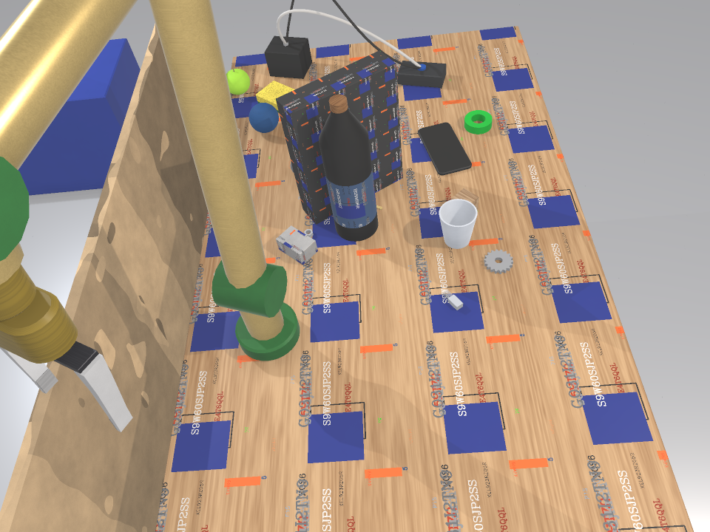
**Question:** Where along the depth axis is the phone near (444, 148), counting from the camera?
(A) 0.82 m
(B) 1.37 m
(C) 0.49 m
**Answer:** (B) 1.37 m

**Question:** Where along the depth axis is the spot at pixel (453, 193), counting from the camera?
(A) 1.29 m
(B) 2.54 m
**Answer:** (A) 1.29 m

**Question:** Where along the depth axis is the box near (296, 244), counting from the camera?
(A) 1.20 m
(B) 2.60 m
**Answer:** (A) 1.20 m

